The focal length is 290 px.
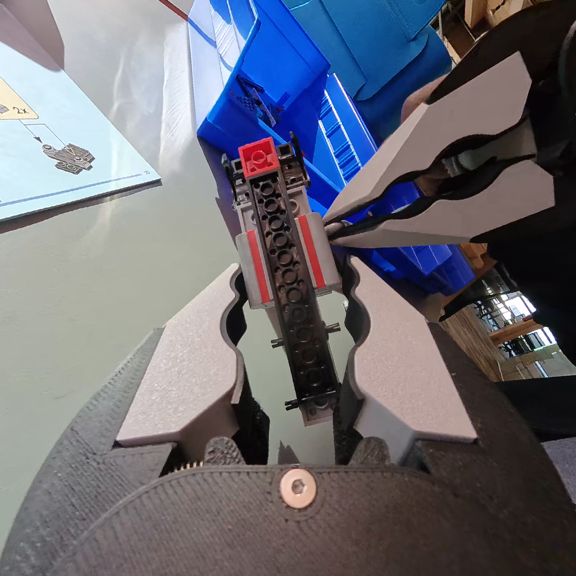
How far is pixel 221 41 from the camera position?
26.8 centimetres

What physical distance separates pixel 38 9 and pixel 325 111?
1.139ft

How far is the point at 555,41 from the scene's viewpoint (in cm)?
11.4

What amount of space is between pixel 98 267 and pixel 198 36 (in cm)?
33.4

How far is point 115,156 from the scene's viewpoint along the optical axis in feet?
0.62

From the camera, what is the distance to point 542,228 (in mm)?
130

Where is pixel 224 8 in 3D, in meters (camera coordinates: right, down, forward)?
(-0.059, -0.263, 0.282)

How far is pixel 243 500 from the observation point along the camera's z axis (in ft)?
0.16

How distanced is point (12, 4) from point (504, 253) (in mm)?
409

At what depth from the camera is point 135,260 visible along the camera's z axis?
0.534 ft

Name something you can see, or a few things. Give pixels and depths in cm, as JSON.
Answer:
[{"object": "blue parts bin", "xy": [269, 54], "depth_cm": 45.3}, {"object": "pale table", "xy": [61, 319], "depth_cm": 12.4}, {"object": "open instruction booklet", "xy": [23, 130], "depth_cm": 15.2}, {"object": "lego model", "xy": [288, 281], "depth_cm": 11.5}, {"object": "red brick", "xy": [258, 159], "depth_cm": 13.2}]

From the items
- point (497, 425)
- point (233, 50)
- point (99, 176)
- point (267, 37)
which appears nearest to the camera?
point (497, 425)

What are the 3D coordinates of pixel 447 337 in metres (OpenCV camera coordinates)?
(0.048, 0.015, 0.085)

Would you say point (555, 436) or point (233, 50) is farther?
point (233, 50)

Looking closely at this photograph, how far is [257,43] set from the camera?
0.44 meters

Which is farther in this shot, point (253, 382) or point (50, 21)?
point (50, 21)

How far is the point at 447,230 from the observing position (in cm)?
12.9

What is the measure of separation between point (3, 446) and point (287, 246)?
114 millimetres
